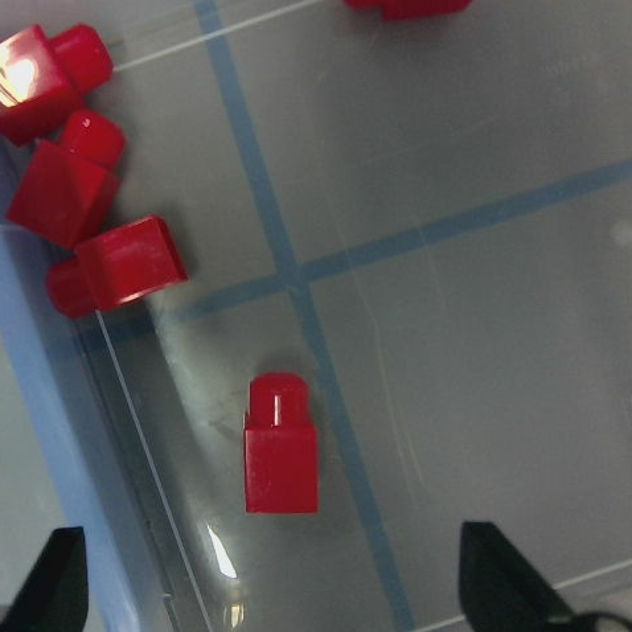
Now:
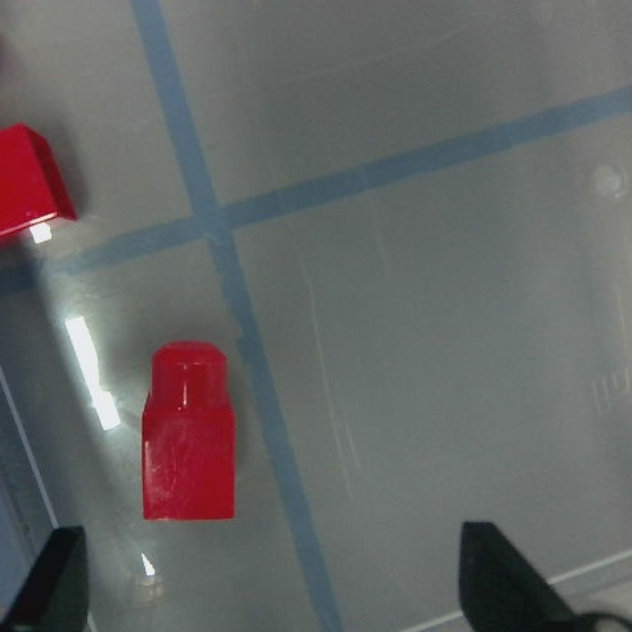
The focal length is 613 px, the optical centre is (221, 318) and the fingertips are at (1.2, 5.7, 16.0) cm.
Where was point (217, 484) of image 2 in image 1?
[304, 486]
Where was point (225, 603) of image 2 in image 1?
[312, 588]
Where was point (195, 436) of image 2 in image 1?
[285, 448]
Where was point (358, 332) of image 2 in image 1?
[416, 363]
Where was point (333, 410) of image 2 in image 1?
[396, 428]
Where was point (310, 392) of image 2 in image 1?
[376, 412]
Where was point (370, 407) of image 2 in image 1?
[428, 425]
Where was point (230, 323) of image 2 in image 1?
[309, 357]
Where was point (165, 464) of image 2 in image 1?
[262, 470]
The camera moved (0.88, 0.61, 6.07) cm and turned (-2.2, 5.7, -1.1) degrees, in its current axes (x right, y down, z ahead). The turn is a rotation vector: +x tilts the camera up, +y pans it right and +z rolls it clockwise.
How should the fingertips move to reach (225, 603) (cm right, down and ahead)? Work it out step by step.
Match in image 1: (312, 588)
Lens distortion: small
Corrected for the turn = (312, 588) rotated by (2.2, -5.7, 1.1) degrees = (245, 559)
Disparity in y = 559 − 603 = -44 px
Pixels from centre = 559 − 318 = 241 px
Depth = (focal length × move down − pixels from centre × move ahead) ÷ disparity = (613 × 0.61 − 241 × 6.07) ÷ (-44) = (373.93 − 1462.87) ÷ (-44) = -1088.94 ÷ (-44) = 24.7 cm
Right of the camera = (x − centre x) × depth ÷ focal length = (225 − 221) × 24.7 ÷ 613 = 0.2 cm
Down from the camera = (y − centre y) × depth ÷ focal length = (603 − 318) × 24.7 ÷ 613 = 11.5 cm
Offset = (right, down, depth) − fingertips = (0.2, 11.5, 24.7) − (1.2, 5.7, 16.0) = (-1.0, 5.8, 8.7) cm
If I closed now, would that point be between the fingertips? no
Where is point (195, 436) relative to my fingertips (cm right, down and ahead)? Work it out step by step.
Match in image 1: (285, 448)
Lens distortion: small
Corrected for the turn = (285, 448) rotated by (2.2, -5.7, 1.1) degrees = (221, 424)
Disparity in x = 221 − 195 = 26 px
Pixels from centre = 221 − 221 = 0 px
Depth = (focal length × move right − pixels from centre × move ahead) ÷ disparity = (613 × 0.88 − 0 × 6.07) ÷ 26 = (539.44 − 0) ÷ 26 = 539.44 ÷ 26 = 20.7 cm
Right of the camera = (x − centre x) × depth ÷ focal length = (195 − 221) × 20.7 ÷ 613 = -0.9 cm
Down from the camera = (y − centre y) × depth ÷ focal length = (436 − 318) × 20.7 ÷ 613 = 4.0 cm
Offset = (right, down, depth) − fingertips = (-0.9, 4.0, 20.7) − (1.2, 5.7, 16.0) = (-2.1, -1.7, 4.7) cm
If I closed now, would that point be between the fingertips? no
